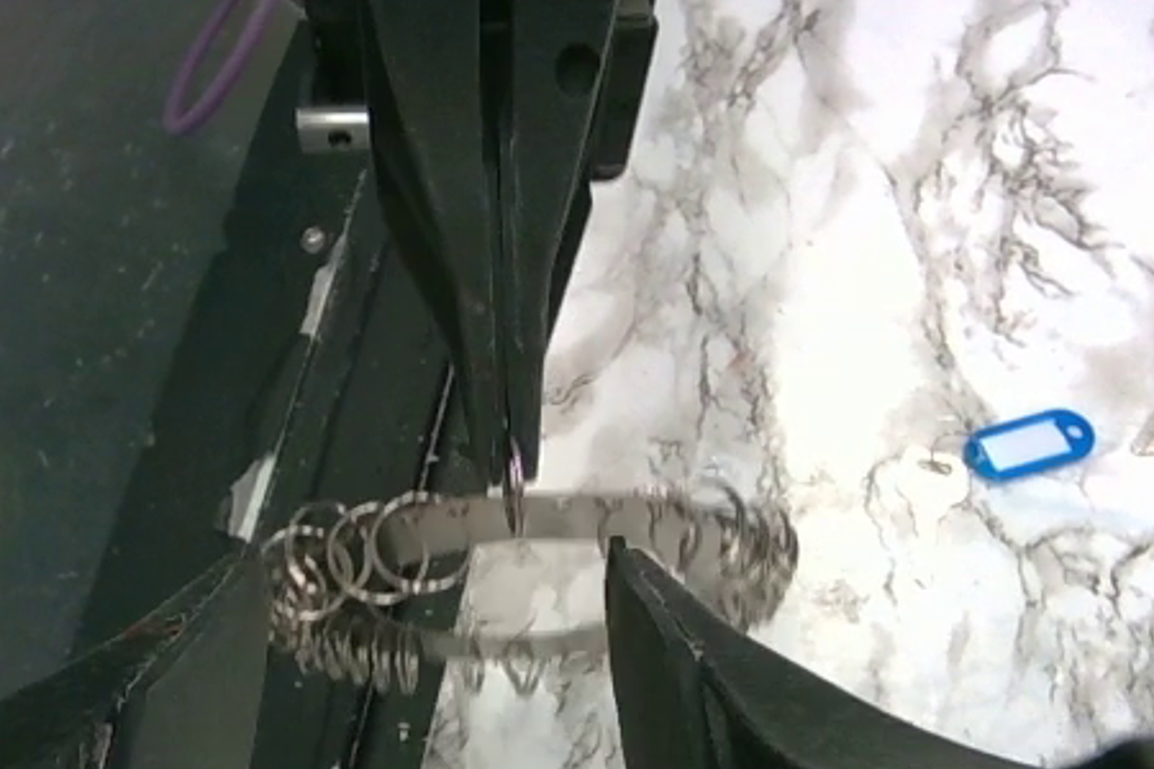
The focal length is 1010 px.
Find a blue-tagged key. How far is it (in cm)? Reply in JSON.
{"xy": [1042, 442], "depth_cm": 38.2}
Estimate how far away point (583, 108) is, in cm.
18.2
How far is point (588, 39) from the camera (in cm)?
17.5
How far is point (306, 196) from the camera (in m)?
0.481
